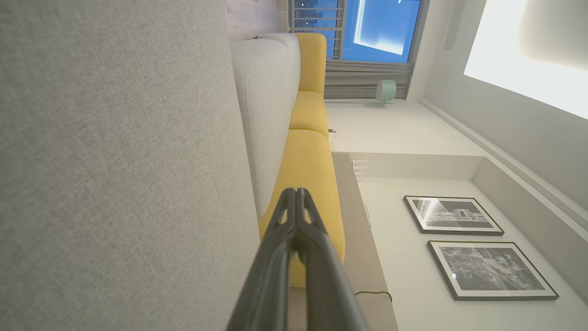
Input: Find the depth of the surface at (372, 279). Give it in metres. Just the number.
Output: 1.049
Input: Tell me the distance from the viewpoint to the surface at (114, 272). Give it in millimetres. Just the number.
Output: 147
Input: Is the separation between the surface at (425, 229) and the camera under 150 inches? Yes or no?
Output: Yes.
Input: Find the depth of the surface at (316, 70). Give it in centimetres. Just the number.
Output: 253.8
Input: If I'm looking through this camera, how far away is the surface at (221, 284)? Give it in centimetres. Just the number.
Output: 31.9
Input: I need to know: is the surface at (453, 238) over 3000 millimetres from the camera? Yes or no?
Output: No.
